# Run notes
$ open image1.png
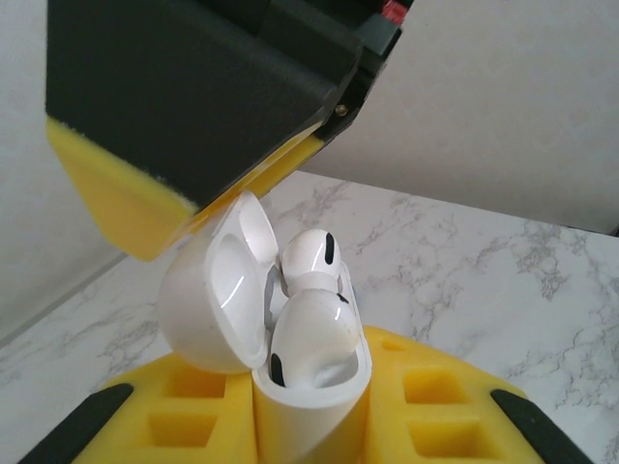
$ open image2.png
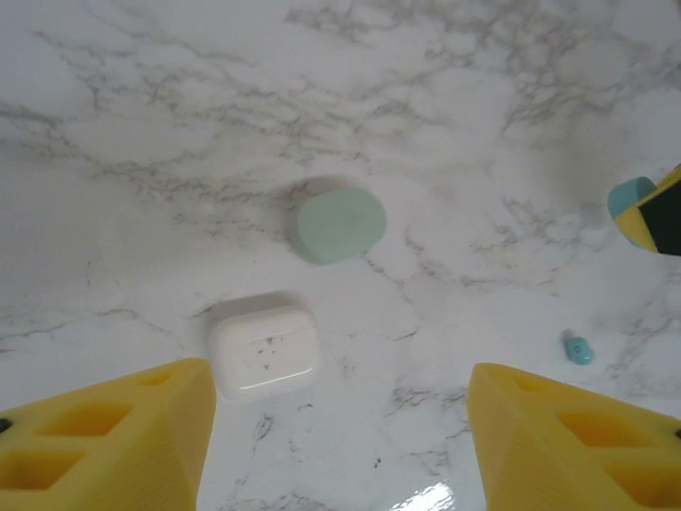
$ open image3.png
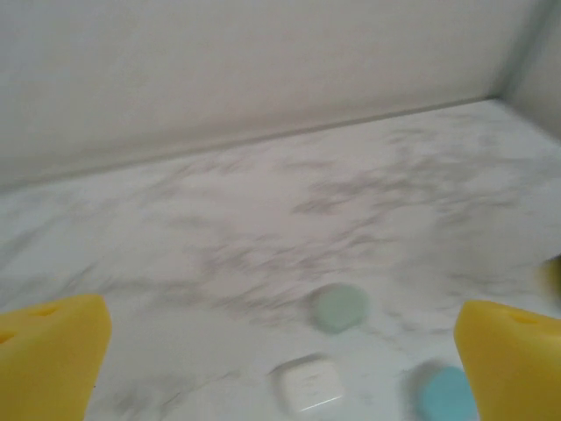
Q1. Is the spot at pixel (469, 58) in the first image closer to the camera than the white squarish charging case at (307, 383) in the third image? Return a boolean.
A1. False

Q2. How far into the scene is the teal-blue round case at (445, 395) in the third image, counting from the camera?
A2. About 308 mm.

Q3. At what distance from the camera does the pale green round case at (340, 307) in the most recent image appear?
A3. About 378 mm.

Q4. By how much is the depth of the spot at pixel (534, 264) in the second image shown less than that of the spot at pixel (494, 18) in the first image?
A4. 228 mm.

